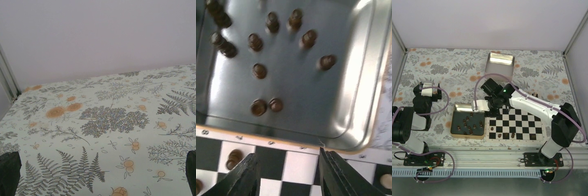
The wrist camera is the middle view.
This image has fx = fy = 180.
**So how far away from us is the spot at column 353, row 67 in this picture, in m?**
~0.205 metres

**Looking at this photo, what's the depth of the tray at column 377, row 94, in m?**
~0.160 metres

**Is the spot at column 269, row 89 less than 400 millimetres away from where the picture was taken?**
Yes

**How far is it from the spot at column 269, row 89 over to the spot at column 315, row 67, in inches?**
~2.3 inches

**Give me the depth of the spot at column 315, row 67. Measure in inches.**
~7.9 inches

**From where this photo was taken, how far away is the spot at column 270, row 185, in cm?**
~20.2 centimetres

